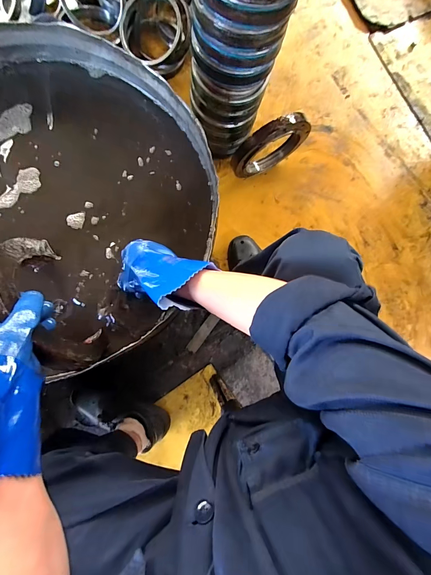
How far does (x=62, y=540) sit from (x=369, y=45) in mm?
1451

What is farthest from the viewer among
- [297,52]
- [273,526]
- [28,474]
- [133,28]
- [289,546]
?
[297,52]

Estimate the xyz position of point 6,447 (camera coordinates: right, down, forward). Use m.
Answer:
(-0.220, 0.169, 0.310)

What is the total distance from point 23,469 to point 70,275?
30.3 cm

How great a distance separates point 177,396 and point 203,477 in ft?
1.772

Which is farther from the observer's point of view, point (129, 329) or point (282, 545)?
point (129, 329)

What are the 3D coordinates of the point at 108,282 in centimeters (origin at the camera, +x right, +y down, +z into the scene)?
(-19.5, -0.8, 53.4)

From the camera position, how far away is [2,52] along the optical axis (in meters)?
0.504

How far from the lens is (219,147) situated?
2.758 ft

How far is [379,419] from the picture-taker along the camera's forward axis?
0.184 meters

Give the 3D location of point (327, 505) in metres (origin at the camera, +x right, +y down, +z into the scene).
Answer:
(0.088, 0.172, 0.232)

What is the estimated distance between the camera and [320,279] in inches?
11.67

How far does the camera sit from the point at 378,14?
0.969 metres

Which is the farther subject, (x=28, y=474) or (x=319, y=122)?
(x=319, y=122)

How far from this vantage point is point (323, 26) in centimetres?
96.2

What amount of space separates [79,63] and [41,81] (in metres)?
0.075

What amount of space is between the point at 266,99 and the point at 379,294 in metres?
0.751

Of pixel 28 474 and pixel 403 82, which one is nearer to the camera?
pixel 28 474

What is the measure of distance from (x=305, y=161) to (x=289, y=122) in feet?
0.839

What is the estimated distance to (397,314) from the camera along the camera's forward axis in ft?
3.178

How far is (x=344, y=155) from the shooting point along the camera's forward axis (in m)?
0.956

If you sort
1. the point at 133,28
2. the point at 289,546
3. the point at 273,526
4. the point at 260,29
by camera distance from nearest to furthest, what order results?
the point at 289,546
the point at 273,526
the point at 260,29
the point at 133,28

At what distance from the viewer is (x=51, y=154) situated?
0.534 m
